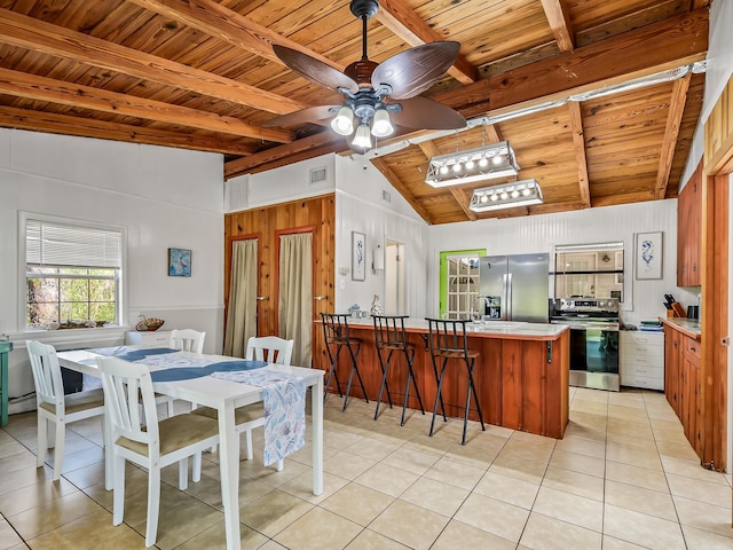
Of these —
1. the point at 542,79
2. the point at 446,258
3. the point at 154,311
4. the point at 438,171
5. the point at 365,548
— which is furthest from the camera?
the point at 446,258

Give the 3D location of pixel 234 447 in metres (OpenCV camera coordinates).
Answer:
(-0.64, 0.84, 1.94)

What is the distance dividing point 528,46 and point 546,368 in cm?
271

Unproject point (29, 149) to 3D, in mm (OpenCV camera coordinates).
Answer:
(-3440, -1279, 4074)

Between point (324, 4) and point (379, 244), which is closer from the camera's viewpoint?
point (324, 4)

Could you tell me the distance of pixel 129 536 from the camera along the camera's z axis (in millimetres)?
2020

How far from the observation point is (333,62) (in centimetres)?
338

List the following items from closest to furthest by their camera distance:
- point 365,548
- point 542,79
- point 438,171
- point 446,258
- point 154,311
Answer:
point 365,548 < point 542,79 < point 438,171 < point 154,311 < point 446,258

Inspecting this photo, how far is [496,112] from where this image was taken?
3.70 meters

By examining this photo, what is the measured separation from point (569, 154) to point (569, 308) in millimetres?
2051

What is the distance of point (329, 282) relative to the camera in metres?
4.98

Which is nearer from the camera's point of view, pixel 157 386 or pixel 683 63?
pixel 157 386

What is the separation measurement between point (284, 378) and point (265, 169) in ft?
13.3

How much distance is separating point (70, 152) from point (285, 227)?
2.48m

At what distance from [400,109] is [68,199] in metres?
3.94

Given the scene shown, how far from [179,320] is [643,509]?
519cm

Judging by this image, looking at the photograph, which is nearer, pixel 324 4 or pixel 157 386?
pixel 157 386

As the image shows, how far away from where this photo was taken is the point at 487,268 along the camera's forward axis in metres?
6.01

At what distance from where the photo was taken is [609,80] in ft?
10.3

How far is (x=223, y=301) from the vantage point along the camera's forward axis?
595cm

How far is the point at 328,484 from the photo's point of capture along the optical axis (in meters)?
2.55

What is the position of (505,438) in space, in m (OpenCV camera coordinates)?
(1.16, 1.36, 3.33)

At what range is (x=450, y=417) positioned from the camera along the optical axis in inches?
150
